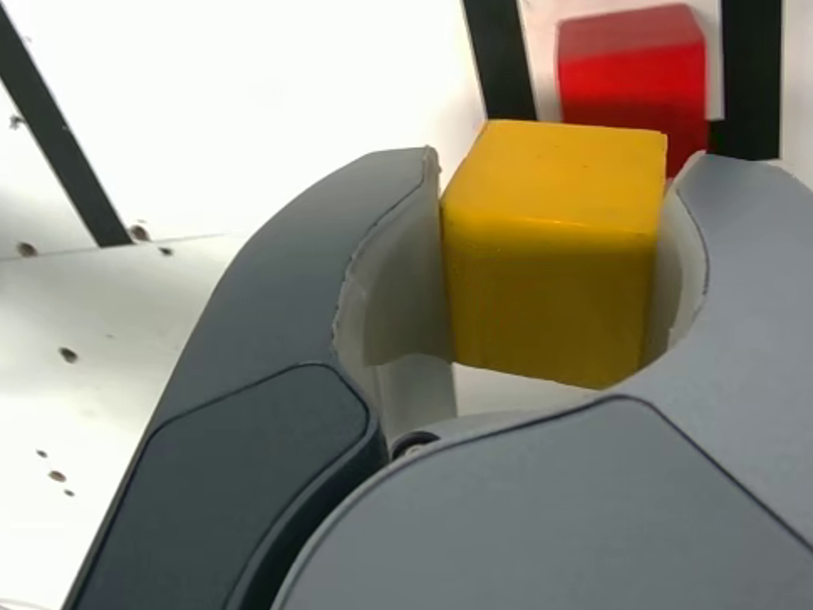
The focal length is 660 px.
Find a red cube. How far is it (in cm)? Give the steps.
Pixel: (632, 76)
Edges: (559, 89), (706, 89)
Size in the image = 706 - 559 = 147 px
True size ≈ 3.9 cm
Distance from the camera = focal length * true size / size in the image = 660 * 3.9 / 147 = 17.5 cm
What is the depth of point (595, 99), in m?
0.183
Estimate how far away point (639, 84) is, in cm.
17.9
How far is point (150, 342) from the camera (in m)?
0.328
